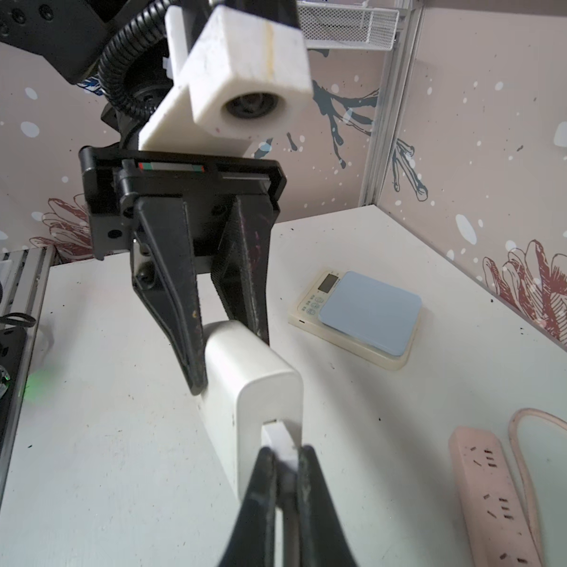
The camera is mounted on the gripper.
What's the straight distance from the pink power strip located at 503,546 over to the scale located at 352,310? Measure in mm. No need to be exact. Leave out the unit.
276
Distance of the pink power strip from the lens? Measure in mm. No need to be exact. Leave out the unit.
268
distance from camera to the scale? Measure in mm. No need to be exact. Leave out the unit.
470
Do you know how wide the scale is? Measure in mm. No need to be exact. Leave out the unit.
172
